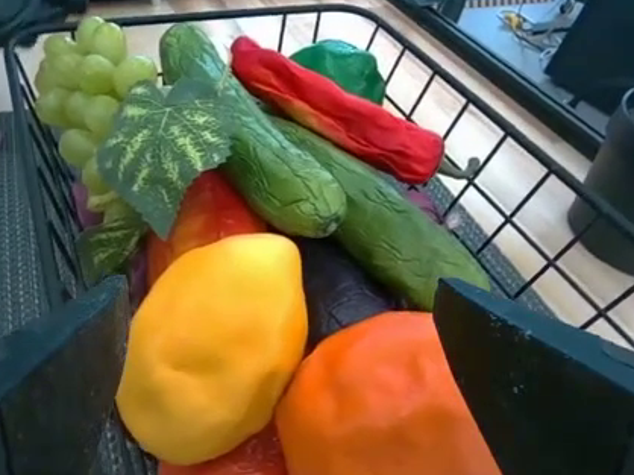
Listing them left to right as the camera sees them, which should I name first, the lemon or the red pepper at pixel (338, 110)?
the lemon

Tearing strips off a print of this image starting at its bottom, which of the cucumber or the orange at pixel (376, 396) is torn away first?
the orange

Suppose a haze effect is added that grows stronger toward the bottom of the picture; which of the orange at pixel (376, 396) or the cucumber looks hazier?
the orange

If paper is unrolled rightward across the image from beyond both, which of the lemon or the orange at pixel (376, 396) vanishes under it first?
the lemon

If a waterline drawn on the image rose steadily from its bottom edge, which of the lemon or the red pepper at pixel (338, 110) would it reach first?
the lemon

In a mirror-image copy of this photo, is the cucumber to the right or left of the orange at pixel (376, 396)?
right

